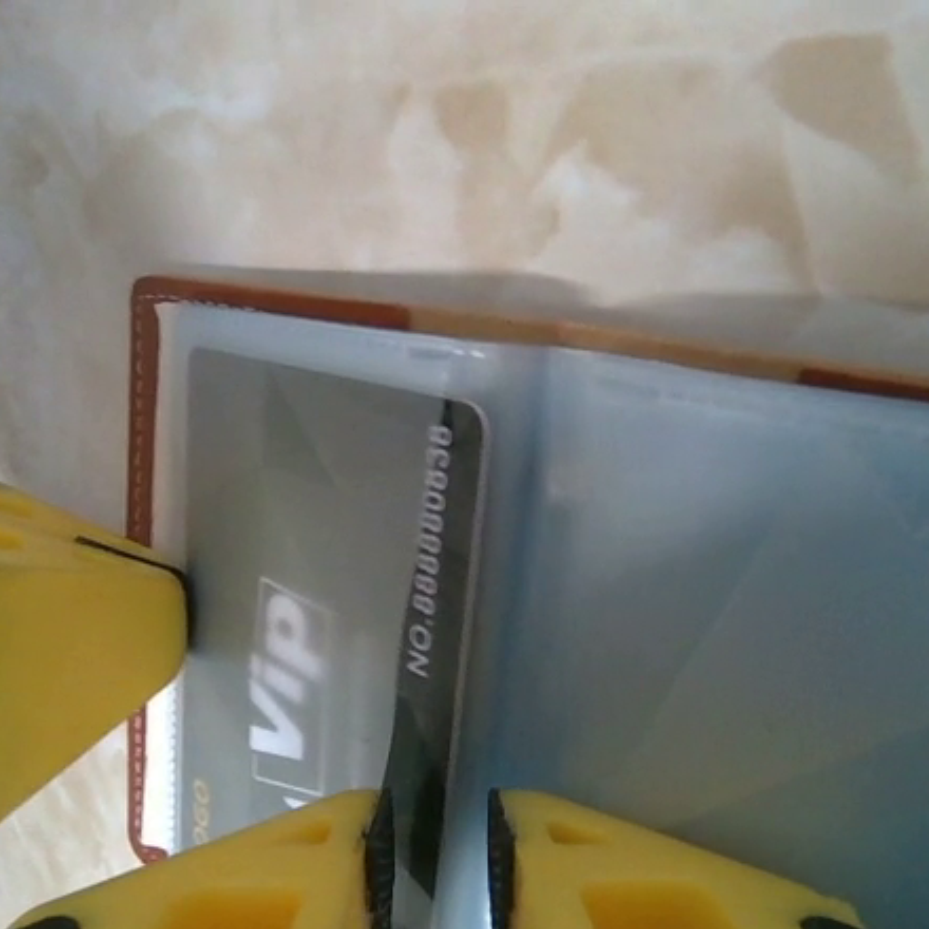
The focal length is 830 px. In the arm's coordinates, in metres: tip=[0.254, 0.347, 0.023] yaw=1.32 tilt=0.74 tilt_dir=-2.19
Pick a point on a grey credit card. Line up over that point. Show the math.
Grey credit card: at (336, 486)
Going straight down, the gripper lands at: (456, 820)
Error right in the image: about -0.020 m
Error up in the image: about 0.037 m
Image right, in the arm's axes = (cos(yaw), sin(yaw)) = (cos(1.32), sin(1.32)) = (0.248, 0.969)
Image up, in the arm's axes = (-sin(yaw), cos(yaw)) = (-0.969, 0.248)
Move = error right * image right + error up * image up = -0.020 * (0.248, 0.969) + 0.037 * (-0.969, 0.248) = (-0.041, -0.010) m
Target = tip + move = (0.254, 0.347) + (-0.041, -0.010) = (0.213, 0.337) m
Distance to move = sqrt((-0.041)^2 + (-0.010)^2) = 0.042 m
Lined up to begin with (within 0.02 m)? 0.042 >= 0.02, so no
